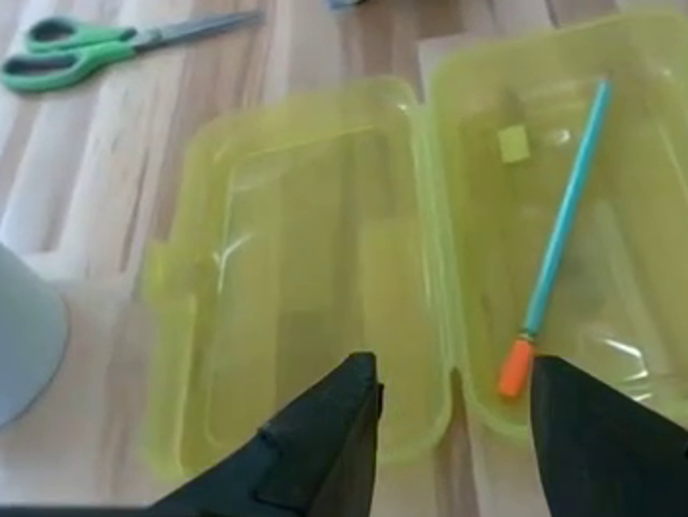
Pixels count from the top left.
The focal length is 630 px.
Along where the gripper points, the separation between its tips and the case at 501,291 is 19.0 cm.
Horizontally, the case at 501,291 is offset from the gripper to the right.
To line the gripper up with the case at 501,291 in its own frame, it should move 3.5 cm right and 5.6 cm down.
